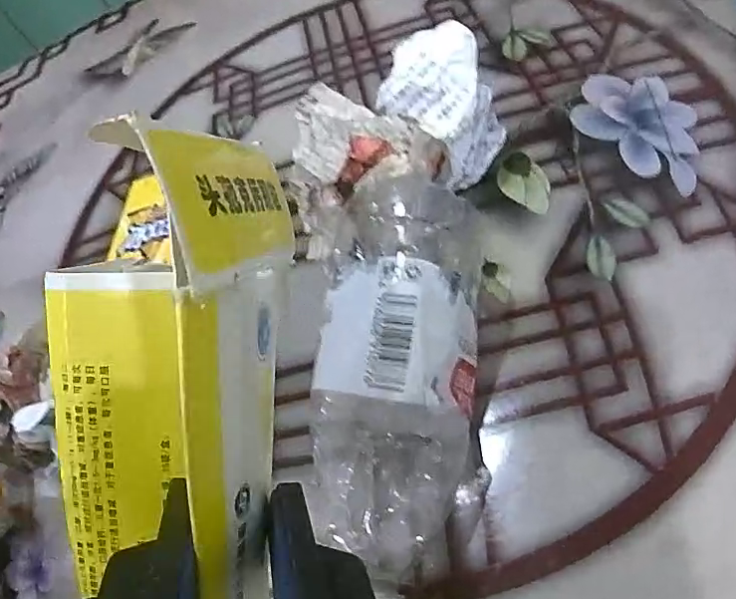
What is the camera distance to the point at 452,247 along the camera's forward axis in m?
0.229

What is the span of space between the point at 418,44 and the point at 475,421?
176mm

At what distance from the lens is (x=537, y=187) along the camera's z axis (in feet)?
0.977

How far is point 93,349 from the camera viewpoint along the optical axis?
0.107 metres

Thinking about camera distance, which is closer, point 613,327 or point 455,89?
point 613,327

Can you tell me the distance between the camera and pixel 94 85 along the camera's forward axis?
0.519m

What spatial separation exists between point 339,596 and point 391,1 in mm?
440

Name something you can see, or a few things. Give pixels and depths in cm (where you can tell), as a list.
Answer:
- plastic bottle [395,386]: 20.7 cm
- yellow carton [171,365]

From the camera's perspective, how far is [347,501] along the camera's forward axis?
0.214 meters

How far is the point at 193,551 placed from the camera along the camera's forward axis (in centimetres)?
9.2

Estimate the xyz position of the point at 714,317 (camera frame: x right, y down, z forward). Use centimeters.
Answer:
(15.2, 0.5, 23.6)

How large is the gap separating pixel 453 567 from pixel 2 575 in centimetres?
23.6

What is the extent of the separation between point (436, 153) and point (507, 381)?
107 millimetres

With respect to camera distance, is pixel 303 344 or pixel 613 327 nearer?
pixel 613 327

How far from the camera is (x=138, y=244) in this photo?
0.309 meters

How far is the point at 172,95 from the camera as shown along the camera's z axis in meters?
0.455

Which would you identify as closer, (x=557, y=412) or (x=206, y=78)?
(x=557, y=412)

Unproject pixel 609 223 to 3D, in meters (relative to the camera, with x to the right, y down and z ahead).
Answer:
(0.116, -0.036, 0.275)
